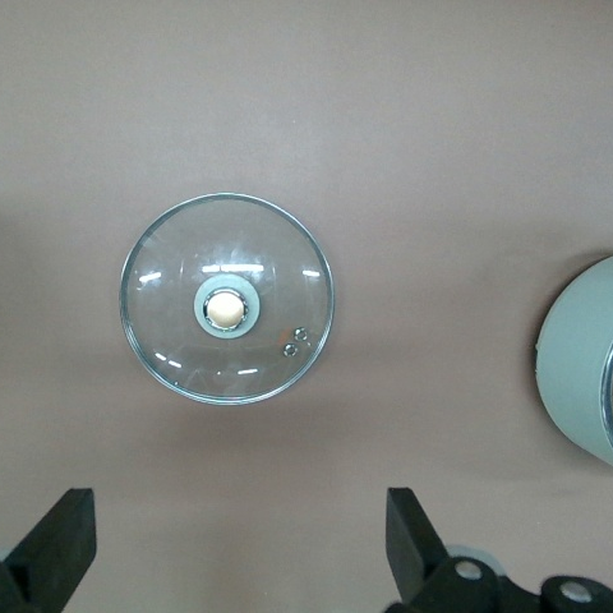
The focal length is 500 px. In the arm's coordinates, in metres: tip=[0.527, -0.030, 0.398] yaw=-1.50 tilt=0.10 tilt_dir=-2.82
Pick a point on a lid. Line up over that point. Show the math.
Lid: pixel (227, 296)
Where the gripper would land: (255, 306)
Error right in the image ≈ -0.028 m
Error up in the image ≈ 0.014 m
Image right, in the arm's axes = (cos(yaw), sin(yaw)) = (cos(-1.50), sin(-1.50)) = (0.071, -0.997)
Image up, in the arm's axes = (-sin(yaw), cos(yaw)) = (0.997, 0.071)
Move = error right × image right + error up × image up = -0.028 × (0.071, -0.997) + 0.014 × (0.997, 0.071) = (0.012, 0.029) m
Goal = tip + move = (0.527, -0.030) + (0.012, 0.029) = (0.539, -0.001) m
Length of the move = √(0.012² + 0.029²) = 0.031 m
Lined up to begin with (within 0.02 m)? 0.031 ≥ 0.02, so no
